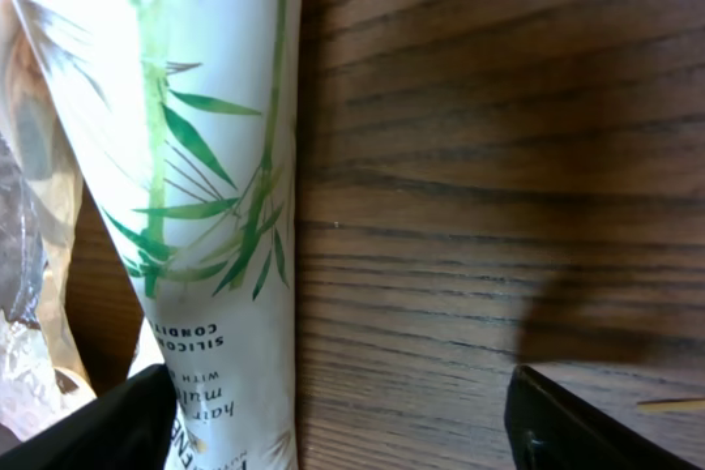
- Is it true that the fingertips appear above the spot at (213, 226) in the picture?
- No.
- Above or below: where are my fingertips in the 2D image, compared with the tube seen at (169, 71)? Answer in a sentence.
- The fingertips appear below the tube seen at (169, 71) in the 2D image.
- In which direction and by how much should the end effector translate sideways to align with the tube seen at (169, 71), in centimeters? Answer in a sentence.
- The left/right displacement of the tube seen at (169, 71) relative to the tool tip is 2.7 cm left.
